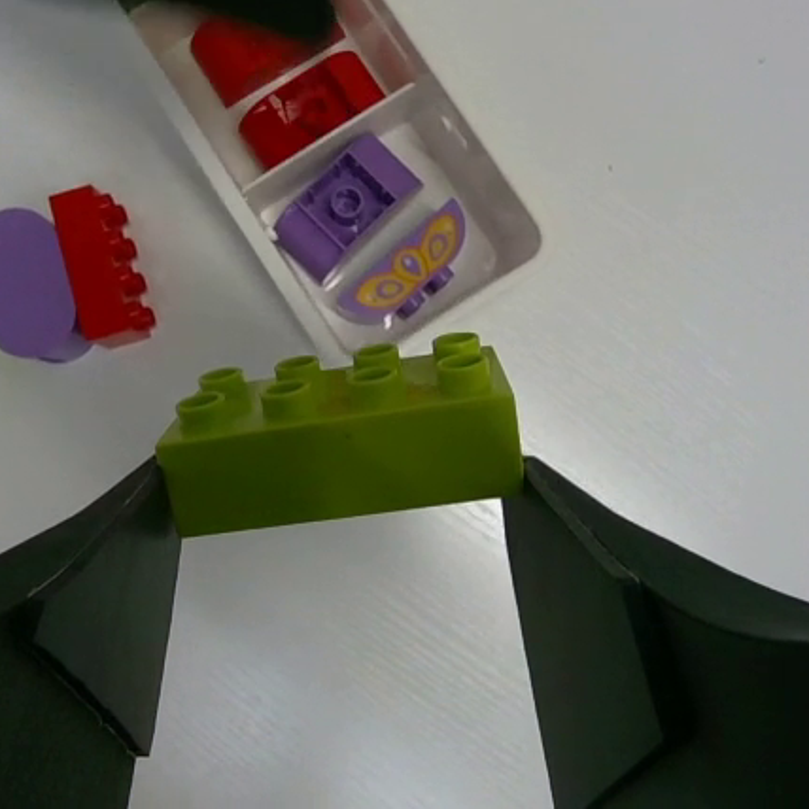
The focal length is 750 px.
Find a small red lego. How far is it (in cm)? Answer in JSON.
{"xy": [112, 318], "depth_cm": 29.9}
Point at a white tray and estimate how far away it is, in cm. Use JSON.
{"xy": [414, 120], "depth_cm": 32.4}
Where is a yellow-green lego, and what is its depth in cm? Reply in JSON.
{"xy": [377, 435], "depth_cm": 12.7}
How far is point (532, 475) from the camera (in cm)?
12.7
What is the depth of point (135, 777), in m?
0.109
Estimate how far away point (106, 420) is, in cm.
32.6
